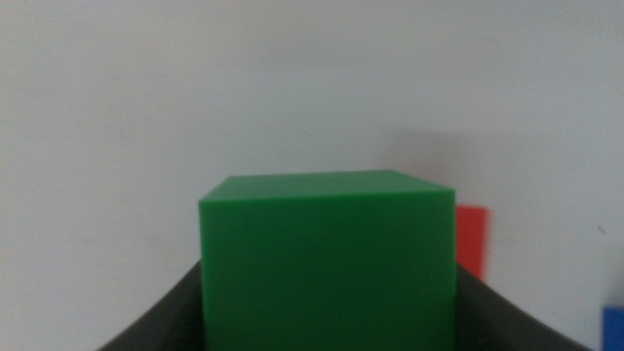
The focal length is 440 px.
closer one (the spot at pixel (314, 86), the green cube at (327, 257)): The green cube at (327, 257)
closer one (the spot at pixel (518, 45), the spot at pixel (192, 196)): The spot at pixel (192, 196)
Euclidean distance the green cube at (327, 257) to the spot at pixel (192, 196): 17 cm
distance from camera to the spot at pixel (243, 102): 26 cm
the spot at pixel (263, 157) observed depth: 26 cm
the spot at pixel (565, 312) distance from lens: 30 cm
